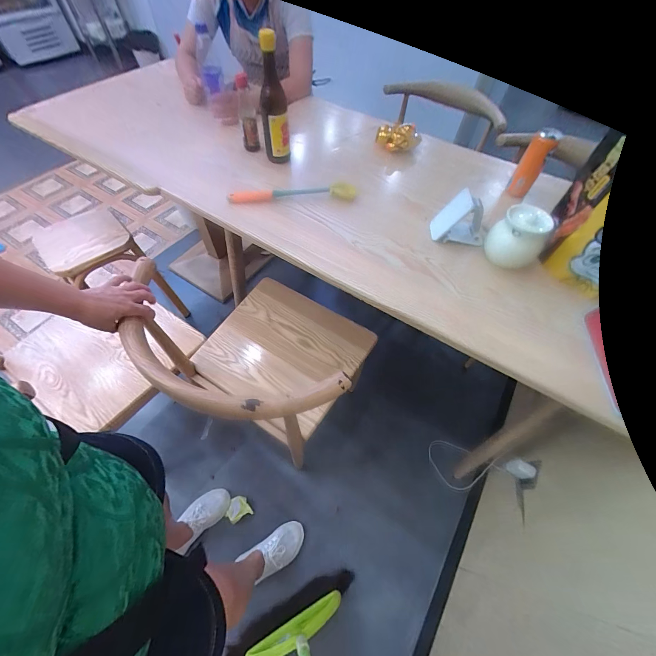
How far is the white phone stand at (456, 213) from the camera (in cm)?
65.8
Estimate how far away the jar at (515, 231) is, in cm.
62.0
